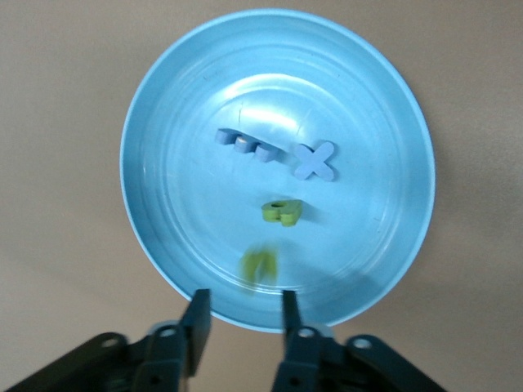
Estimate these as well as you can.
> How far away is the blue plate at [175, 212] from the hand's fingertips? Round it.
The blue plate at [175, 212] is 4 inches away.
